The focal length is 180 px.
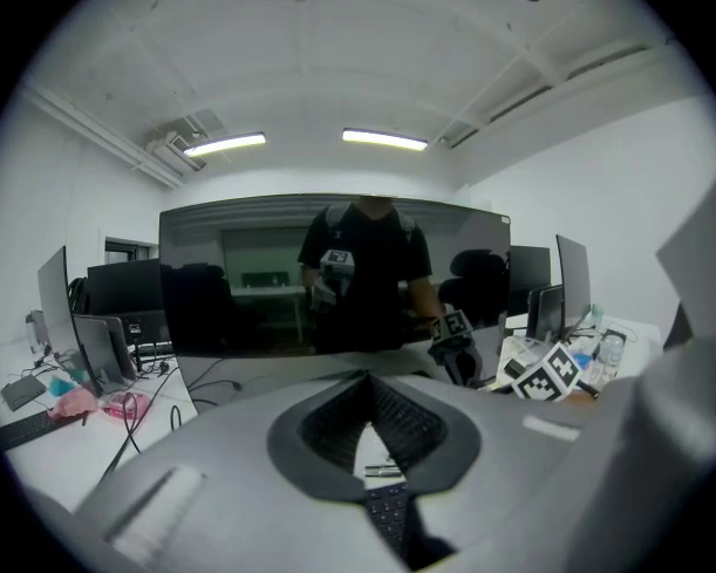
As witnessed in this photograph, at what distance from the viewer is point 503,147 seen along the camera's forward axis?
177.7 cm

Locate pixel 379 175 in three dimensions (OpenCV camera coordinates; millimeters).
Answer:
(355, -1909, 2714)

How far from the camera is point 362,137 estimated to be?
6.124ft

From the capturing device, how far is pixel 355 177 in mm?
2649

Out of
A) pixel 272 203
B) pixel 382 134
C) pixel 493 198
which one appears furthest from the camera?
pixel 493 198

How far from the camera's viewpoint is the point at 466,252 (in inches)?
10.67

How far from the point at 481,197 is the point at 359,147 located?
224.3 cm

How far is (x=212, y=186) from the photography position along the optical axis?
2.23m

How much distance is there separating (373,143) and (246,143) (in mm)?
2070

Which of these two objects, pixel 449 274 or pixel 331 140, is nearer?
pixel 449 274

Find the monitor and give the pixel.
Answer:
(336,280)

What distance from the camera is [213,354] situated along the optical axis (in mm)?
212

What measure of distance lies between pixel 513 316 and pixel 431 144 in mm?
2671

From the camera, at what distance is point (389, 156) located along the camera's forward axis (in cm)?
270.1

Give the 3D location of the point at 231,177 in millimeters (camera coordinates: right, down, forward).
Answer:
(-2095, -1794, 2281)

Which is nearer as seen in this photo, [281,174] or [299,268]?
[299,268]

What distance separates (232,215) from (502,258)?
460 millimetres

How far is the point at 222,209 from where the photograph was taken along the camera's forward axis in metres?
0.20
